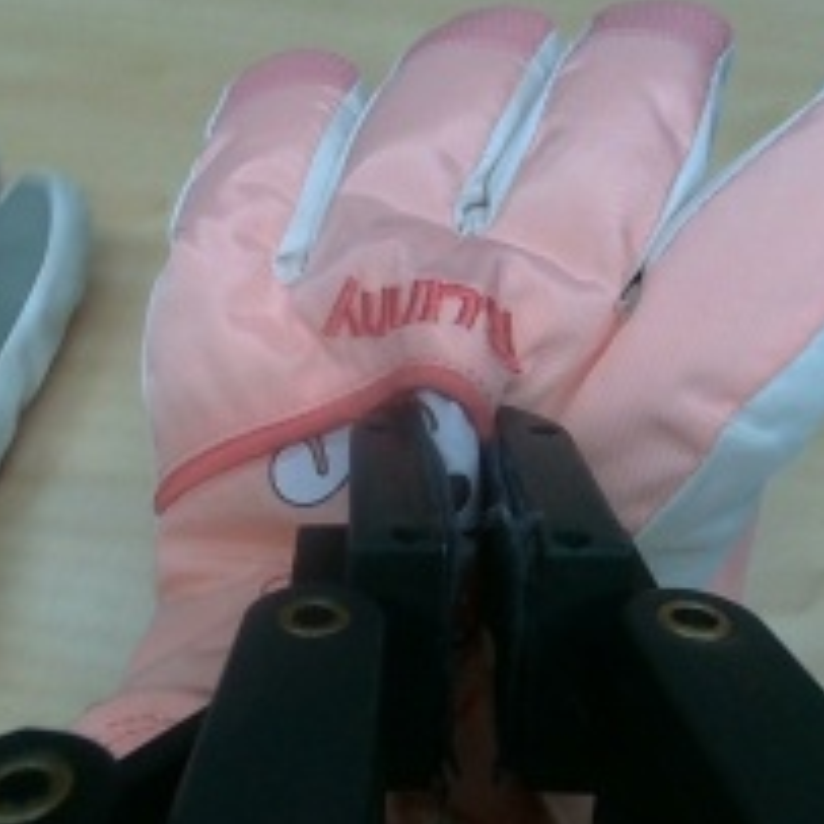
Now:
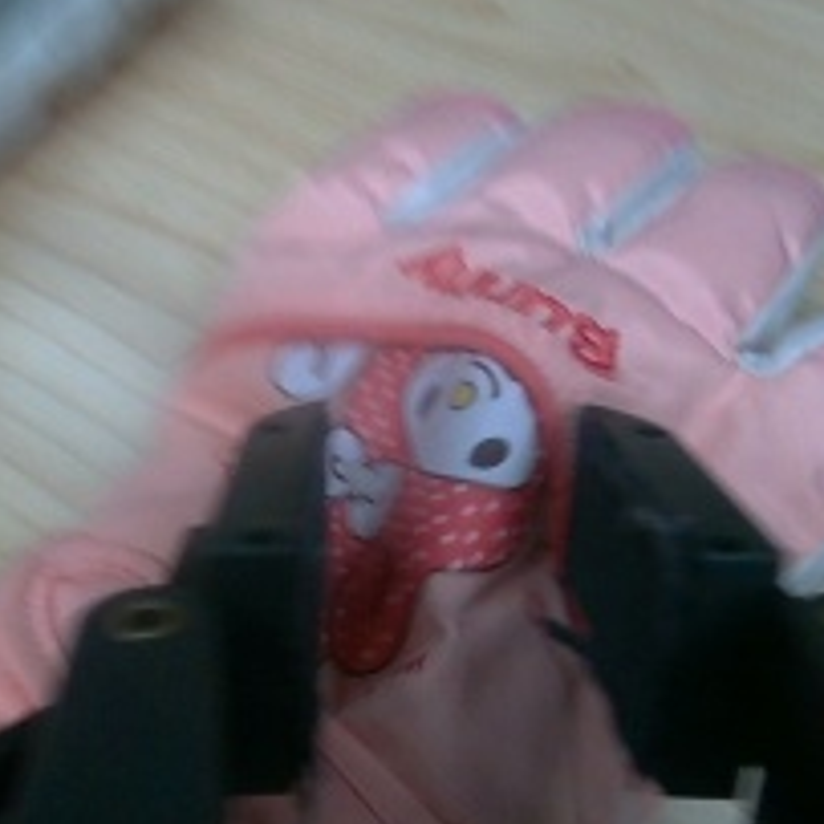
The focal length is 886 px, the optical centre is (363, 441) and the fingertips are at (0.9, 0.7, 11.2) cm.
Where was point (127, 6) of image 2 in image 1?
[54, 317]
